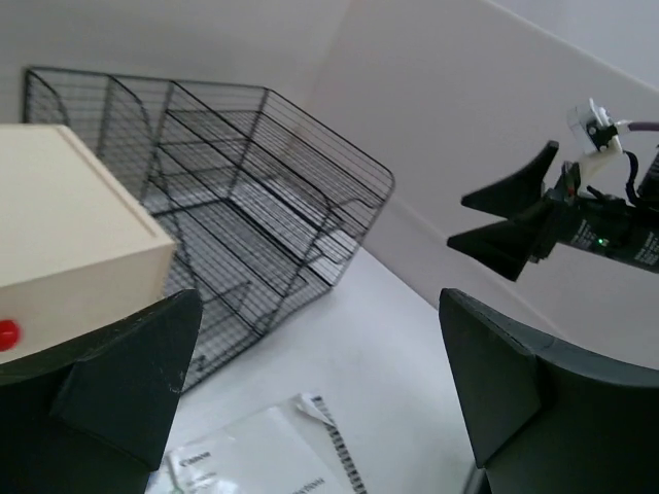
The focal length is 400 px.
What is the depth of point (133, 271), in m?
0.30
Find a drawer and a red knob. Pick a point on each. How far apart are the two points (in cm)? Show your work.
Drawer: at (85, 257), depth ≈ 26.2 cm
Red knob: at (10, 329), depth ≈ 24.1 cm
Difference across the image ≈ 5.4 cm
Depth difference = 26.2 − 24.1 = 2.1 cm
Distance = √(difference across the image² + depth difference²) = √(5.4² + 2.1²) = 5.8 cm
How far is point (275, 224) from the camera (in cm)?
85.8
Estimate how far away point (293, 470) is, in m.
0.47
